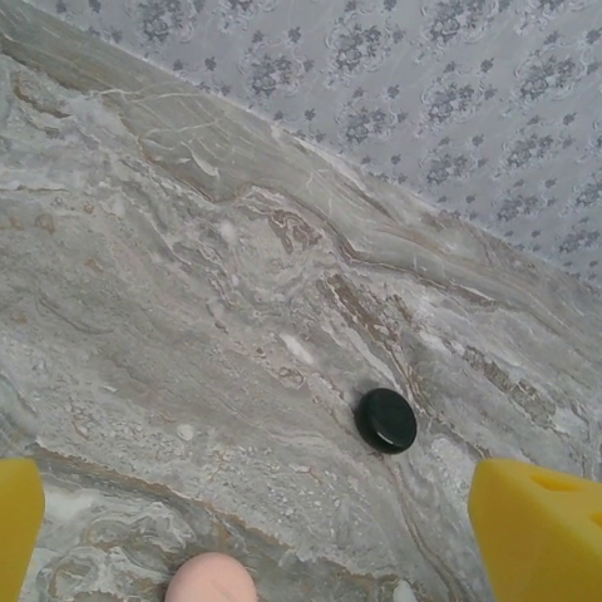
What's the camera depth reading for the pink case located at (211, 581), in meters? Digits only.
0.250
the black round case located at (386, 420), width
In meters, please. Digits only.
0.050
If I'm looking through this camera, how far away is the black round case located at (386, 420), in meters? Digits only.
0.357
